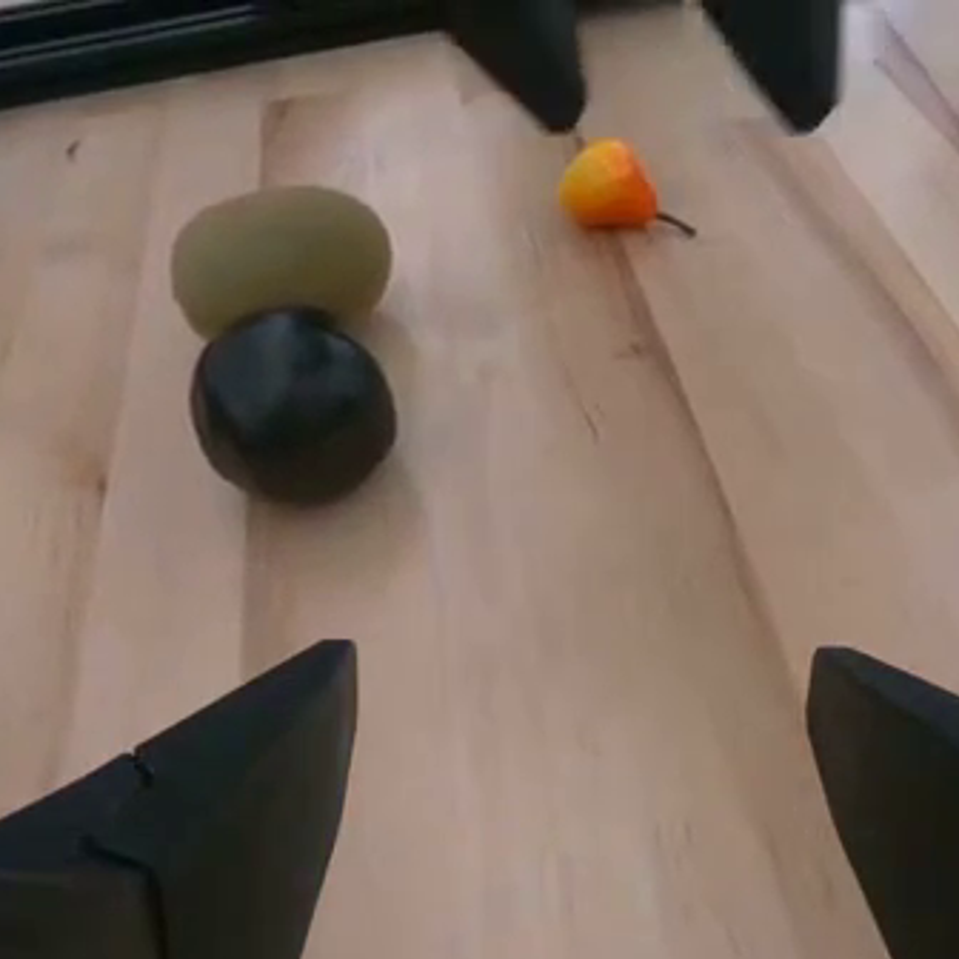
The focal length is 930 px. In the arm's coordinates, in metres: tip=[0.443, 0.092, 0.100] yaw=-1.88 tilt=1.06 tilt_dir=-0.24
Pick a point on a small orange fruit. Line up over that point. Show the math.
Small orange fruit: at (606, 189)
Where the gripper would land: (628, 945)
Offset right in the picture ≈ 0.011 m (measured in the arm's xy plane; from this camera angle, the point appears left of the landing spot)
Offset up in the picture ≈ 0.249 m
Picture right, in the arm's axes = (cos(yaw), sin(yaw)) = (cos(-1.88), sin(-1.88)) = (-0.304, -0.953)
Picture up, in the arm's axes = (-sin(yaw), cos(yaw)) = (0.953, -0.304)
Move = offset right × picture right + offset up × picture up = 0.011 × (-0.304, -0.953) + 0.249 × (0.953, -0.304) = (0.234, -0.086) m
Goal = tip + move = (0.443, 0.092) + (0.234, -0.086) = (0.677, 0.006) m
Length of the move = √(0.234² + (-0.086)²) = 0.249 m
Lined up before the move (within 0.02 m)? 0.249 ≥ 0.02, so no
